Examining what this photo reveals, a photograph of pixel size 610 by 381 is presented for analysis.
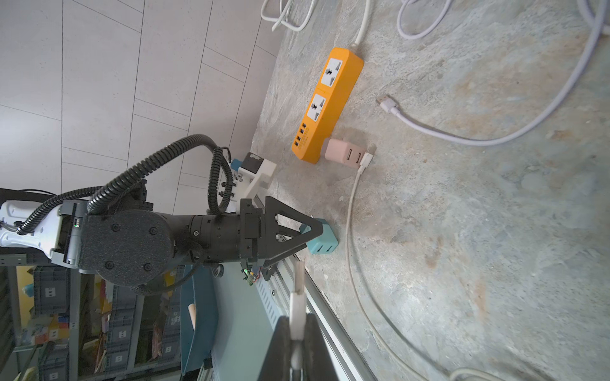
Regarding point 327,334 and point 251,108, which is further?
point 251,108

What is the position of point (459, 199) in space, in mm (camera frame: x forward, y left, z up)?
(192, -148, 2)

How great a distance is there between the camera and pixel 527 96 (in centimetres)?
16.4

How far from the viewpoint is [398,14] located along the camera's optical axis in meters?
0.26

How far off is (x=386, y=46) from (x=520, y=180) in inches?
8.55

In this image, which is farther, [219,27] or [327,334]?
[219,27]

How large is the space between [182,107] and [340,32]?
1.532 feet

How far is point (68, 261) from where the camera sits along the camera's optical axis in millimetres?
176

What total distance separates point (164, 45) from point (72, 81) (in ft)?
0.72

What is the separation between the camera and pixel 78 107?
0.52 metres

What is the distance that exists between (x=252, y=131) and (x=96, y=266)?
60.2 centimetres

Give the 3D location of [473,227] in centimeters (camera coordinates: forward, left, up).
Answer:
(18.1, -15.2, -2.0)

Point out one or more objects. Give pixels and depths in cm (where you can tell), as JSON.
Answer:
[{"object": "white moulded cable plug", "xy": [298, 290]}, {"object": "cream cable", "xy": [349, 210]}, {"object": "pale pink USB adapter", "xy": [345, 153], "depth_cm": 26.5}]

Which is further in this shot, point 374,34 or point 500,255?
point 374,34

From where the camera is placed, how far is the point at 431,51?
0.753 ft

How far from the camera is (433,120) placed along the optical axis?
0.22m

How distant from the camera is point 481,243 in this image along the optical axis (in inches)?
6.93

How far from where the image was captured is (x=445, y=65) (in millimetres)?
216
